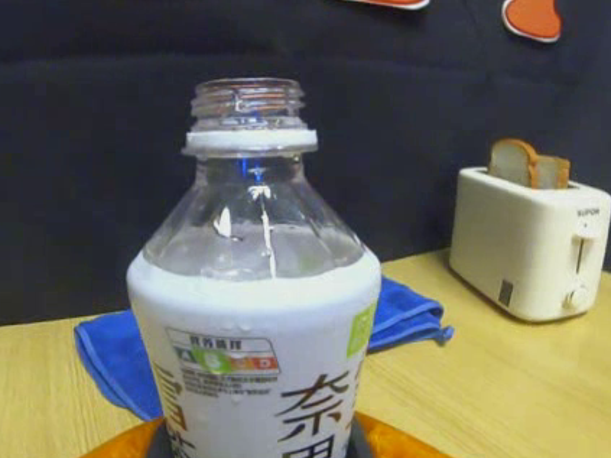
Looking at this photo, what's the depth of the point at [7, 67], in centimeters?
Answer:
32.7 cm
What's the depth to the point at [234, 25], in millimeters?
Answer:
412 mm
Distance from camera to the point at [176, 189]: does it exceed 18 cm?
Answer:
yes
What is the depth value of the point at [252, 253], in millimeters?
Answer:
88 mm
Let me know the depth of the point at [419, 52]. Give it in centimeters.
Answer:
51.8 cm
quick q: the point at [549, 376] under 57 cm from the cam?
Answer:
yes
